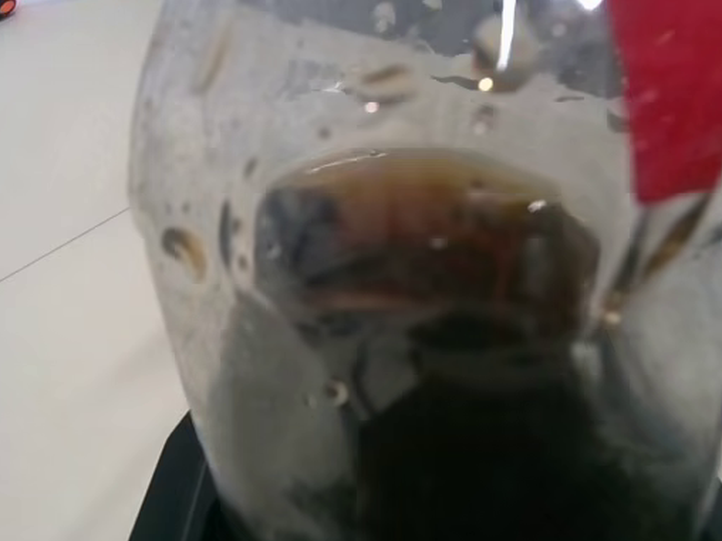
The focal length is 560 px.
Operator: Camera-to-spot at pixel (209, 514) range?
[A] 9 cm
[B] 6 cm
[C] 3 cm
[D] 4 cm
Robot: B
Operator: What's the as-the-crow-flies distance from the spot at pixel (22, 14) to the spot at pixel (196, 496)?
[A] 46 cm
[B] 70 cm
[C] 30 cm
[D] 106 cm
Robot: B
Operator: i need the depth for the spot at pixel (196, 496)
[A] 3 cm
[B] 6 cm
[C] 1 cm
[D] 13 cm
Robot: B
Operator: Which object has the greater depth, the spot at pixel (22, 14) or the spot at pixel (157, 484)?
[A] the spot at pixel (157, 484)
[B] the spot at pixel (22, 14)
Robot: B
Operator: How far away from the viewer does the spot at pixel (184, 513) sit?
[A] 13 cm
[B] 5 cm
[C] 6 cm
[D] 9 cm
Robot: C
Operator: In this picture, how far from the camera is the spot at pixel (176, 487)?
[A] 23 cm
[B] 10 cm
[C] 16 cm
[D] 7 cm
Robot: D
